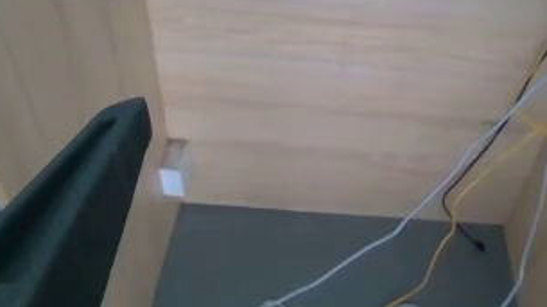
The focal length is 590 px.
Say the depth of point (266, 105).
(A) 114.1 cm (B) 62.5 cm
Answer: (A)
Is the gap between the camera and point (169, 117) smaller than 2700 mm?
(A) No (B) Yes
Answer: (B)
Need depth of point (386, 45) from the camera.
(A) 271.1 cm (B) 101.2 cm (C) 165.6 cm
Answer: (B)
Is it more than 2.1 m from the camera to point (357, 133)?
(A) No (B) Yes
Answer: (A)
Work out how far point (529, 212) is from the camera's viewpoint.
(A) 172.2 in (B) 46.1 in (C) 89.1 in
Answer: (B)
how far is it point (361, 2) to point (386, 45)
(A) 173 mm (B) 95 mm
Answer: (B)
